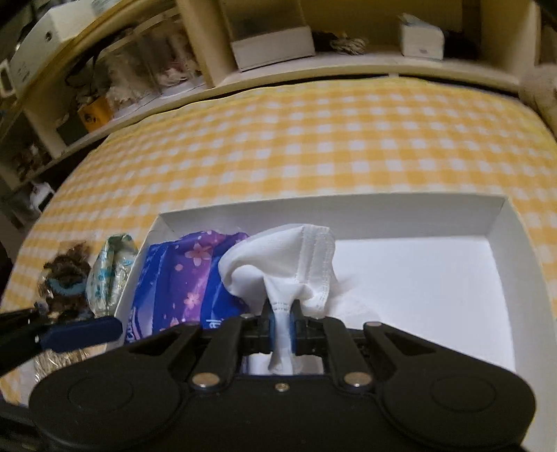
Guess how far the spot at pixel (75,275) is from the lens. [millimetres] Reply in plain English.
Looking through the camera, the spot at pixel (75,275) is about 235 millimetres away.
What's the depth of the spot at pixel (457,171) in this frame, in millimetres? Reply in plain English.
The range from the camera to the spot at pixel (457,171) is 236 millimetres.
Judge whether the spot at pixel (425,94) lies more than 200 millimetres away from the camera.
yes
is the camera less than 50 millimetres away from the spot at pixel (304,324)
no
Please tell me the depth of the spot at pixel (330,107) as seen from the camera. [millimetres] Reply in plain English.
The z-distance from the camera to the spot at pixel (330,107) is 346 millimetres.
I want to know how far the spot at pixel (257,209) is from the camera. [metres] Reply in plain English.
The spot at pixel (257,209) is at a depth of 0.21 metres.
